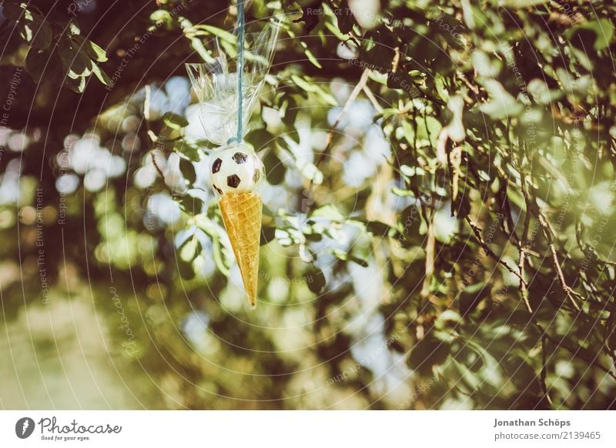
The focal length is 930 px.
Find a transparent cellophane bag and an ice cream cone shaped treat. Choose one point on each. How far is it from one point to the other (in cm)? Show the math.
Transparent cellophane bag: pixel (225, 85), depth ≈ 86.1 cm
Ice cream cone shaped treat: pixel (228, 134), depth ≈ 86.0 cm
Difference across the image ≈ 4.6 cm
Depth difference = 86.1 - 86.0 = 0.1 cm
Total distance = sqrt(difference across the image^2 + depth difference^2) = sqrt(4.6^2 + 0.1^2) = 4.6 cm
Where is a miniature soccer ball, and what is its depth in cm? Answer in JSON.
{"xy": [235, 170], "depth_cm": 80.1}
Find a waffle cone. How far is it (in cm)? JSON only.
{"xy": [244, 235], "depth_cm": 83.8}
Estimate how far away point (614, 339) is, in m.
0.986
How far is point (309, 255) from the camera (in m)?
0.980
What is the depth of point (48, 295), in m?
0.946
